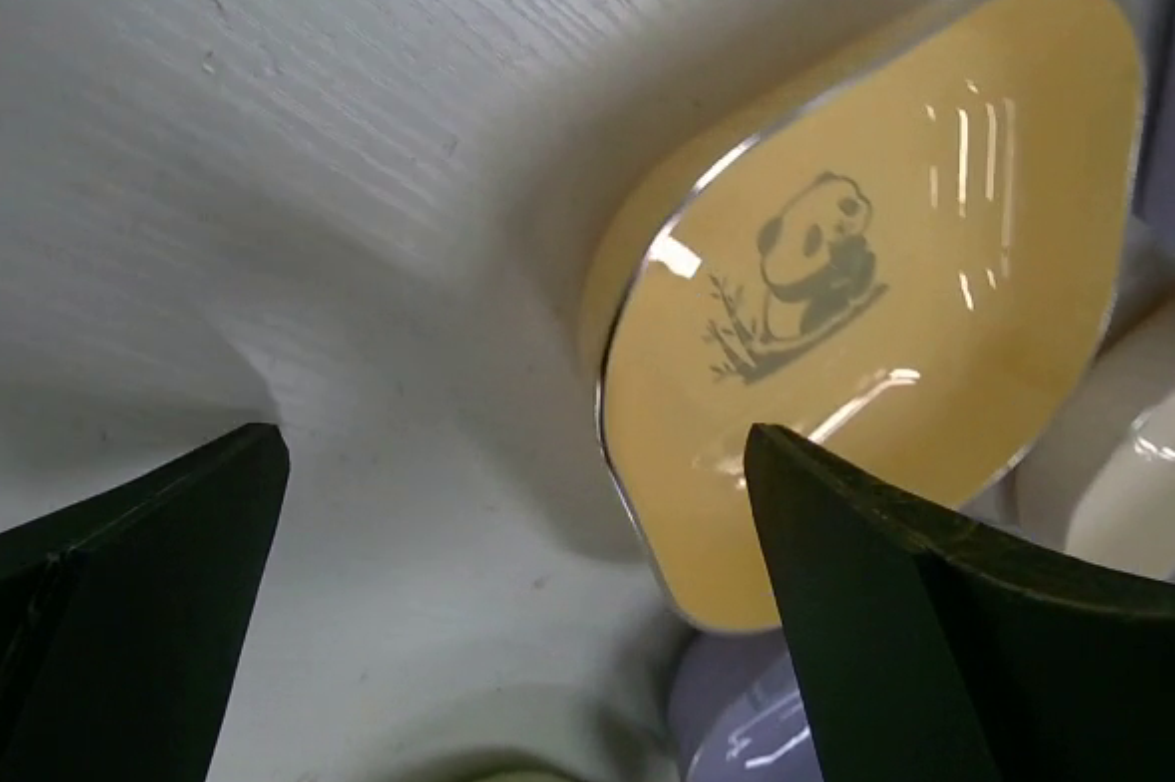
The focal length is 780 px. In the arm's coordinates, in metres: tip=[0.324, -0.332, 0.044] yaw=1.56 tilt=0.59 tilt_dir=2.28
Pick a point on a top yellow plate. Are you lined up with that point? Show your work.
Top yellow plate: at (870, 266)
Where the gripper would land: (468, 384)
Offset right in the image ≈ 0.111 m
Offset up in the image ≈ 0.007 m
Image right, in the arm's axes = (cos(yaw), sin(yaw)) = (cos(1.56), sin(1.56)) = (0.011, 1.000)
Image up, in the arm's axes = (-sin(yaw), cos(yaw)) = (-1.000, 0.011)
Move = offset right * image right + offset up * image up = 0.111 * (0.011, 1.000) + 0.007 * (-1.000, 0.011) = (-0.006, 0.111) m
Goal = tip + move = (0.324, -0.332) + (-0.006, 0.111) = (0.318, -0.221) m
Length of the move = sqrt((-0.006)^2 + 0.111^2) = 0.111 m
Lined up (within 0.02 m)? 0.111 >= 0.02, so no
